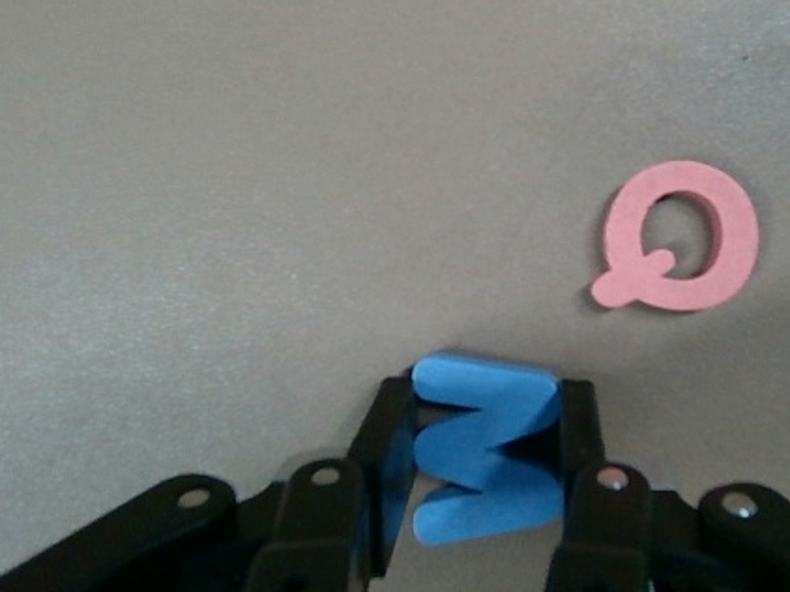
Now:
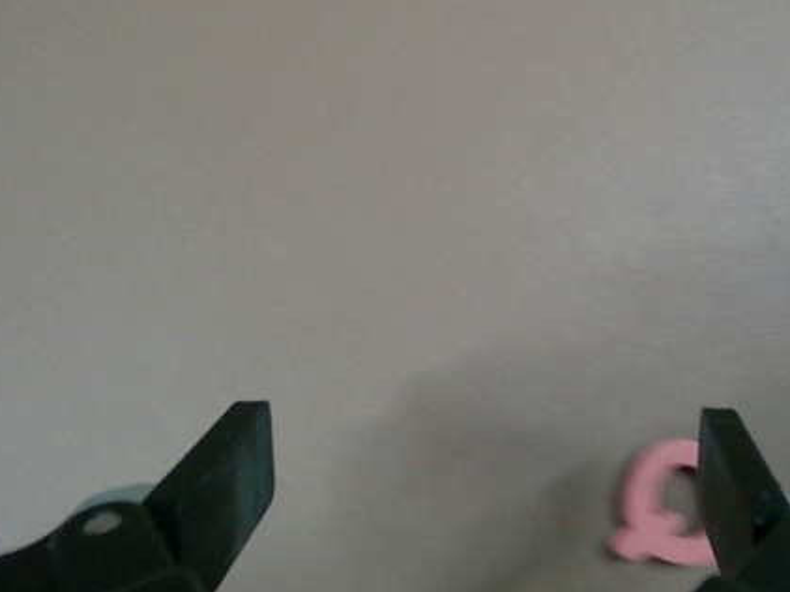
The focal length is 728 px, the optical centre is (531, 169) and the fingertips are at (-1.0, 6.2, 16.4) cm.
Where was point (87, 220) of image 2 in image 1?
out of view
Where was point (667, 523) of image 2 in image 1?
[658, 262]
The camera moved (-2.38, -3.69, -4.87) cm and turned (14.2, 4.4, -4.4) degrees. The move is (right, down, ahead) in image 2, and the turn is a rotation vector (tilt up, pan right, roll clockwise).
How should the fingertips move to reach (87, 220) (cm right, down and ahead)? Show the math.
Match in image 1: out of view, so can't triangulate
Estimated depth ≈ 21.4 cm
Right of the camera = (x − centre x) × depth / focal length = (87 − 531) × 21.4 / 728 = -13.1 cm
Down from the camera = (y − centre y) × depth / focal length = (220 − 169) × 21.4 / 728 = 1.5 cm
From the fingertips = (right, down, depth) − fingertips = (-13.1, 1.5, 21.4) − (-1.0, 6.2, 16.4) = (-12.1, -4.7, 5.0) cm
Would the fingertips close on that exact spot? no
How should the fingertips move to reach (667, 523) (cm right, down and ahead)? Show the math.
Match in image 1: (658, 262)
Lens distortion: small
Corrected for the turn = (658, 262) rotated by (-14.2, -4.4, 4.4) degrees = (592, 461)
Disparity in x = 592 − 667 = -75 px
Pixels from centre = 592 − 531 = 61 px
Depth = (focal length × move right − pixels from centre × move ahead) / disparity = (728 × (-2.38) − 61 × (-4.87)) / (-75) = (-1732.64 − (-297.07)) / (-75) = -1435.57 / (-75) = 19.1 cm
Right of the camera = (x − centre x) × depth / focal length = (667 − 531) × 19.1 / 728 = 3.6 cm
Down from the camera = (y − centre y) × depth / focal length = (523 − 169) × 19.1 / 728 = 9.3 cm
From the fingertips = (right, down, depth) − fingertips = (3.6, 9.3, 19.1) − (-1.0, 6.2, 16.4) = (4.6, 3.1, 2.7) cm
Would the fingertips close on that exact spot? no
